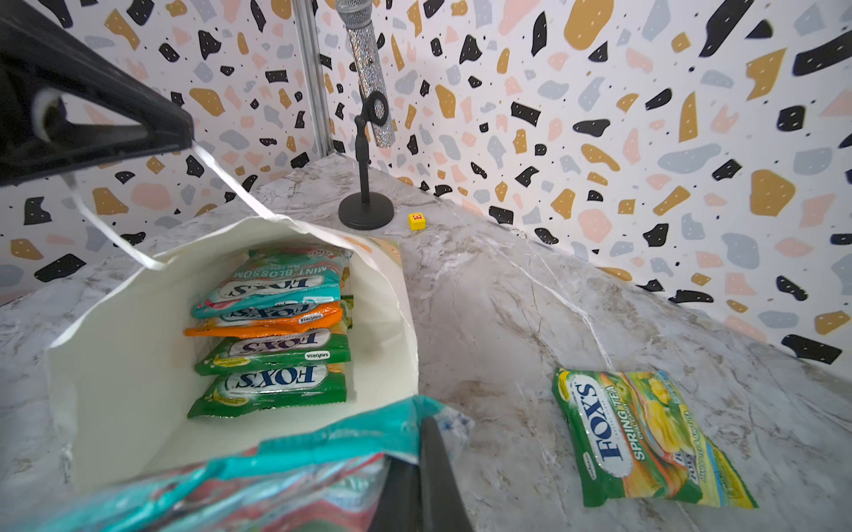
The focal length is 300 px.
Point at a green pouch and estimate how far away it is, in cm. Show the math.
Pixel: (238, 394)
Edges: (262, 370), (268, 408)
Apparent size = sqrt((268 - 262)^2 + (408 - 370)^2) = 38 px
Actual size: about 3.7 cm
Distance from the camera = focal length * actual size / apparent size = 300 * 3.7 / 38 = 29.2 cm
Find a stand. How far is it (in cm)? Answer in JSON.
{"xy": [365, 211], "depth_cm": 60.1}
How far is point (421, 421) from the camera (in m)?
0.089
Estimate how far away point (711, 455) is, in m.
0.315
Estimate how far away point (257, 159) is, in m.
0.718
